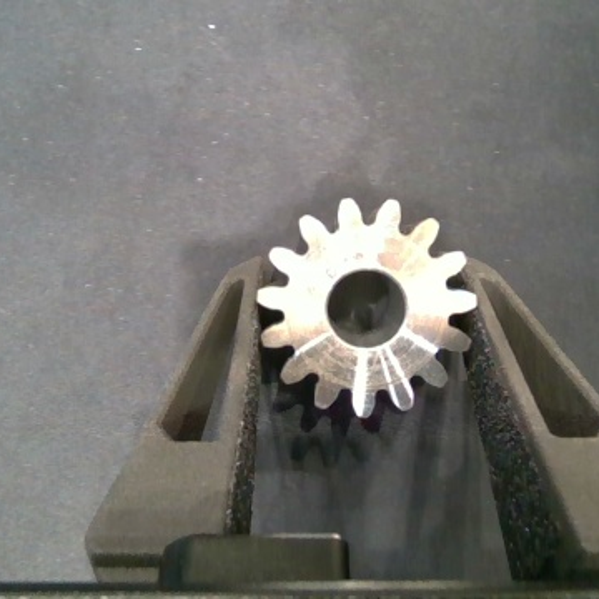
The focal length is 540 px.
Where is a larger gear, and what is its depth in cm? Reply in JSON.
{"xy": [368, 301], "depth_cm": 11.7}
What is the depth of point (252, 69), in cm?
12.3
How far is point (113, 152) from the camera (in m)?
0.12
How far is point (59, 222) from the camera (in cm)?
12.7
